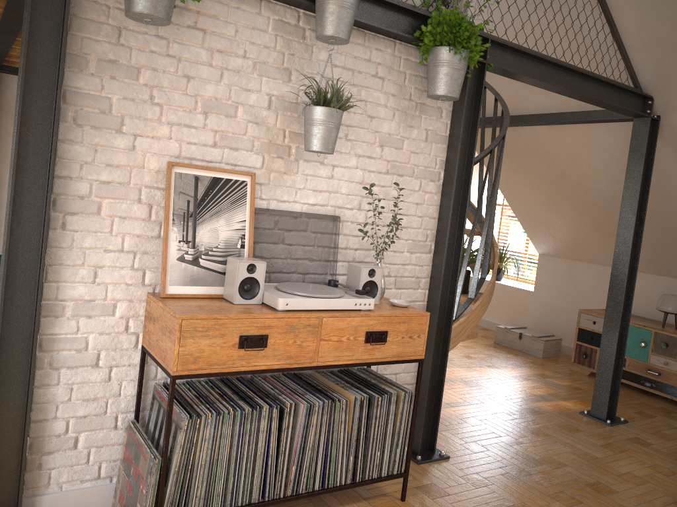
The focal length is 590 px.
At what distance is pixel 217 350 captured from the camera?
2.29m

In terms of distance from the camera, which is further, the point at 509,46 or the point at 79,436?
the point at 509,46

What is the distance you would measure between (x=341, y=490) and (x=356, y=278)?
0.98 metres

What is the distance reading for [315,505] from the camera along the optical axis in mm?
2793

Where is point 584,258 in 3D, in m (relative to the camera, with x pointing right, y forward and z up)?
(2.76, 6.58, -0.34)

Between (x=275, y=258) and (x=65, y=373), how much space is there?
1035 mm

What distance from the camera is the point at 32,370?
2.27 m

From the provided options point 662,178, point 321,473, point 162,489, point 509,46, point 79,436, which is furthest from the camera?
point 662,178

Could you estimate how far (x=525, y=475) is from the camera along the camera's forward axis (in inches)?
134

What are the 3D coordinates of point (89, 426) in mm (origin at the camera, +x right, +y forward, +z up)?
(-1062, 2500, -844)

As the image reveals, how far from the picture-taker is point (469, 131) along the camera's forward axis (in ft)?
11.4

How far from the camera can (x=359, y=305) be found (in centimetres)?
269

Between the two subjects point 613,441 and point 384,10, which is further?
point 613,441

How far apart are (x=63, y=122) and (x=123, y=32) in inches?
17.6

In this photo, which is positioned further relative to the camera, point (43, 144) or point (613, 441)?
point (613, 441)

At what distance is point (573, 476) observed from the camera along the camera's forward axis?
3.46 meters

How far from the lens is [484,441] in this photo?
3830 mm

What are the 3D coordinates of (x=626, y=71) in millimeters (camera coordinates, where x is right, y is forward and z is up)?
(2099, 4271, 1147)

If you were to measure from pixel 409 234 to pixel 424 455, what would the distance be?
1.32 meters

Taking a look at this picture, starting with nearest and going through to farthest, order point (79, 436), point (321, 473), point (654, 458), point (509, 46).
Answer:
1. point (79, 436)
2. point (321, 473)
3. point (509, 46)
4. point (654, 458)

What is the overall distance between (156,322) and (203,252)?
368mm

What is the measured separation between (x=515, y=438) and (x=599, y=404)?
102cm

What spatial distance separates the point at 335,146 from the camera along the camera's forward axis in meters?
3.02
